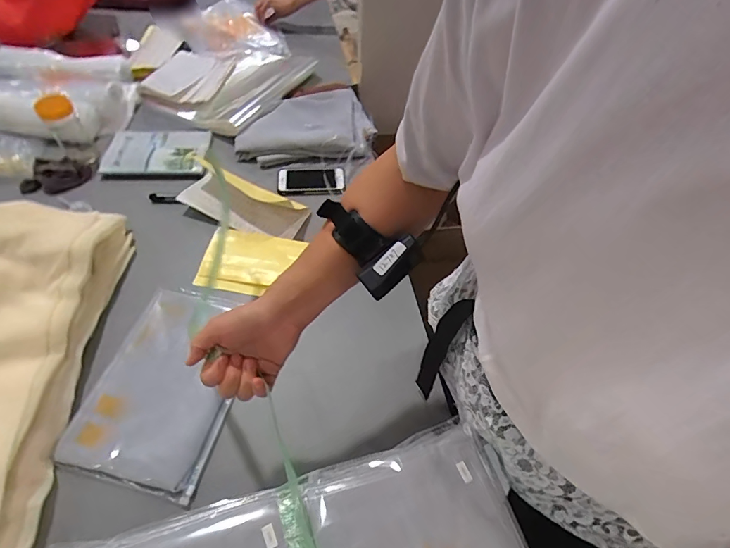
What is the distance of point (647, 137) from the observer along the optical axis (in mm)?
162

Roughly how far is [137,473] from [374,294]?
407 mm

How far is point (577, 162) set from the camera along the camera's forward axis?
19.2 cm

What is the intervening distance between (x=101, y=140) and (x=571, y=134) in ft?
3.212

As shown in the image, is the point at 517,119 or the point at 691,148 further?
the point at 517,119

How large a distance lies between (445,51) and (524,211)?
14.4 centimetres

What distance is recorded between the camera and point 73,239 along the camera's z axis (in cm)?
66.1

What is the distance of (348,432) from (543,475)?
28.4cm

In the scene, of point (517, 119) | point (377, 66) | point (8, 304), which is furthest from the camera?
point (377, 66)

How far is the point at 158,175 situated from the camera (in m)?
0.840

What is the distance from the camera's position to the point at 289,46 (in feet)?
3.782

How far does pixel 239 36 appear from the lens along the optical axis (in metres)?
1.189

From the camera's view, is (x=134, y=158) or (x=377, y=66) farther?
(x=377, y=66)

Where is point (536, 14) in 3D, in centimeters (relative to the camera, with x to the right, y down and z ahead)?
(8.5, -12.9, 20.9)

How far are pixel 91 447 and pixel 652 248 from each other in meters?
0.649

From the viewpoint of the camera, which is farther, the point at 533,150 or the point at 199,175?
the point at 199,175

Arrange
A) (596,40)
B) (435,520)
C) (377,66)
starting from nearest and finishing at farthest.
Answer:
(596,40) → (435,520) → (377,66)

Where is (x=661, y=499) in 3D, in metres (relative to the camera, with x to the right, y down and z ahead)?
(0.150, 0.114, 0.213)

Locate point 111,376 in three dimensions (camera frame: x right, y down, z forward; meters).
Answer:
(-0.367, 0.149, 0.608)

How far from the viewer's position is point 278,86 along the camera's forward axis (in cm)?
99.5

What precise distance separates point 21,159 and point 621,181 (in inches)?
39.32

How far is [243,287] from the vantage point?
71.3 centimetres

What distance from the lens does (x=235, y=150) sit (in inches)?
35.12
